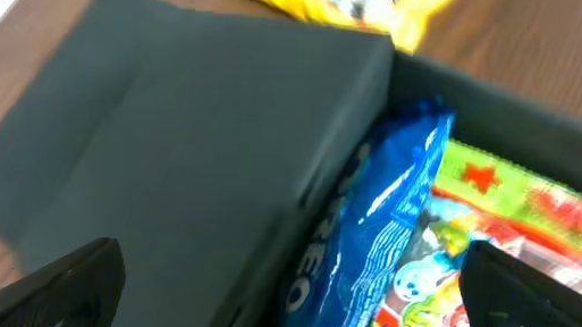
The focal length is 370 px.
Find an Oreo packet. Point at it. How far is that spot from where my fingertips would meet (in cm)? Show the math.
Where the fingertips would meet: at (284, 259), depth: about 9.5 cm
Oreo packet: at (376, 220), depth: about 16.2 cm
Forward = object depth - fingertip depth = 16.2 - 9.5 = 6.7 cm
Right of the fingertips: about 3.9 cm
Down from the fingertips: about 0.7 cm
Total distance = sqrt(forward^2 + right^2 + down^2) = sqrt(6.7^2 + 3.9^2 + 0.7^2) = 7.8 cm
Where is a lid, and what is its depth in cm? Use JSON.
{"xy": [173, 128], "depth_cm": 20.4}
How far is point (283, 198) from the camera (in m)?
0.142
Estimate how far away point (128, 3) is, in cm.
28.7
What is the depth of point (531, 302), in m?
0.068
